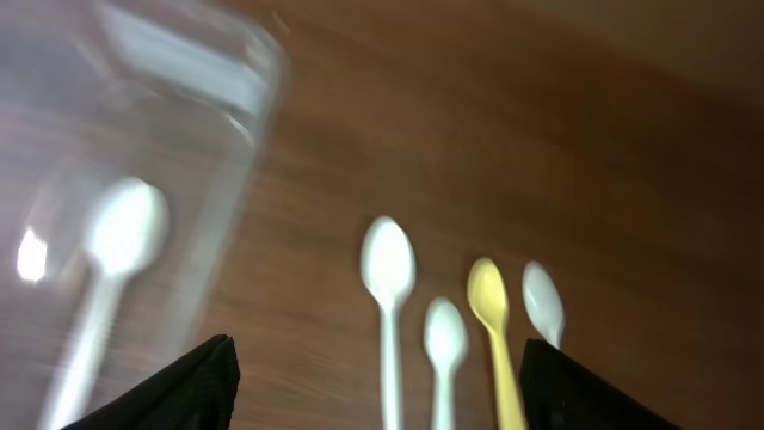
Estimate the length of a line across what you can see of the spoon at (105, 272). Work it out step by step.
True size ~ 14.5 cm
Endpoints: (44, 403), (147, 184)
Size in the image = sqrt((147 - 44)**2 + (403 - 184)**2) = 242 px
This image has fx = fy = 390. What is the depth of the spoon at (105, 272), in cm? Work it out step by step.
Distance = focal length * true size / size in the image = 390 * 14.5 / 242 = 23.4 cm
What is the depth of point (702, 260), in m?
0.404
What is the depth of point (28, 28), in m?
0.264
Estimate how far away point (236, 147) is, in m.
0.289
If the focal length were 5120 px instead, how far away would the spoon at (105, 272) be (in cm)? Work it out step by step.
Distance = focal length * true size / size in the image = 5120 * 14.5 / 242 = 306.8 cm
